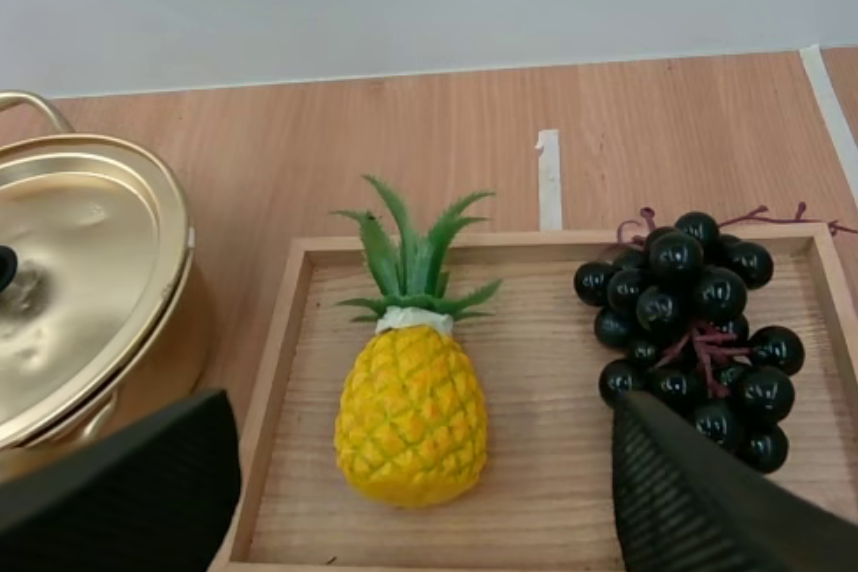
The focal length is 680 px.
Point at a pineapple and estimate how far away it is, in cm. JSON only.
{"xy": [409, 441], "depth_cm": 23.5}
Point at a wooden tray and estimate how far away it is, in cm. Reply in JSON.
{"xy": [529, 536], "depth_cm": 26.6}
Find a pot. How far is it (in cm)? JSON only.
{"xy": [72, 300], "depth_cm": 27.6}
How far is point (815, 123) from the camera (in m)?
0.390
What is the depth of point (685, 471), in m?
0.085
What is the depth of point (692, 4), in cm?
40.4
